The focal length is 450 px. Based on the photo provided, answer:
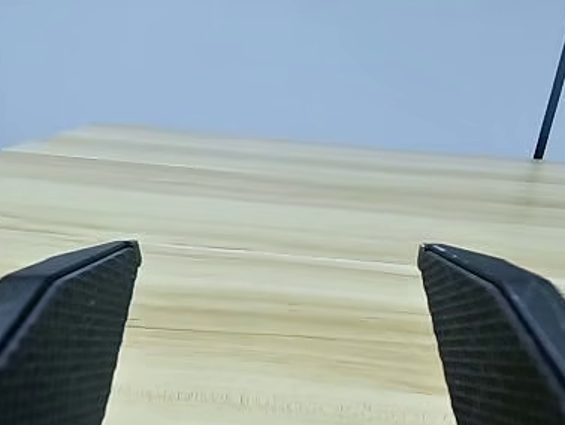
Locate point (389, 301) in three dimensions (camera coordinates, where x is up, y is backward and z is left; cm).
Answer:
(-5.8, -29.0, -7.0)

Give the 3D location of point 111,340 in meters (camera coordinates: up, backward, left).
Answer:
(-0.025, -0.087, 0.033)

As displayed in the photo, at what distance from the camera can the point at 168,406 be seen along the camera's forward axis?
19.0 centimetres

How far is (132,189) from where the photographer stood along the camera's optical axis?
0.484 meters

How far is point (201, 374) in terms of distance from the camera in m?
0.211

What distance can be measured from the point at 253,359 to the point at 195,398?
0.124ft

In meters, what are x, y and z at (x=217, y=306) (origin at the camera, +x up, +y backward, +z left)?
(-0.056, -0.270, 0.039)

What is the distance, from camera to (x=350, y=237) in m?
0.391

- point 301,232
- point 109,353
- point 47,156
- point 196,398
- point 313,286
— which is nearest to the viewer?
point 109,353

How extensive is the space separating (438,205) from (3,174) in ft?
1.566

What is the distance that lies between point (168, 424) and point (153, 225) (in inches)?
8.99

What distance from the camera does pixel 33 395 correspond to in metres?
0.062

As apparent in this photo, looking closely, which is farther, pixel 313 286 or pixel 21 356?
pixel 313 286

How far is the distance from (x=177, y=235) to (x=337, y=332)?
0.565 ft

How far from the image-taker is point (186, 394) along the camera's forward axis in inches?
7.80

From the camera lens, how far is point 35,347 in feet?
0.205

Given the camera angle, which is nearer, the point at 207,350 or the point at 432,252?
the point at 432,252

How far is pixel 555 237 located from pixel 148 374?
0.390 m

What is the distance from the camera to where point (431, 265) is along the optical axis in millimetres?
95

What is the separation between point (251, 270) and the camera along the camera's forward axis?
32.0 cm

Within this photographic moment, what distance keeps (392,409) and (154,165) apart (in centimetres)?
46.5

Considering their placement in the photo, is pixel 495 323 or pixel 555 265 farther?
pixel 555 265

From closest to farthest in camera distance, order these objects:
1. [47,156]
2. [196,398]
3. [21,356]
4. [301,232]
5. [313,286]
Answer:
[21,356]
[196,398]
[313,286]
[301,232]
[47,156]
